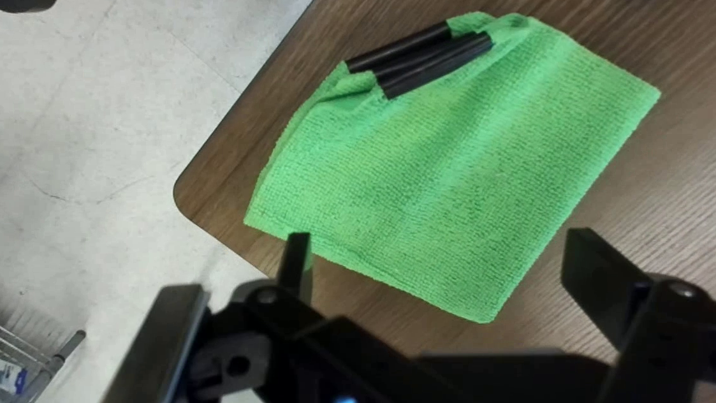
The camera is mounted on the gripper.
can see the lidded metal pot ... False
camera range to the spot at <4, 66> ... 0.936 m
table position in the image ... <686, 176>
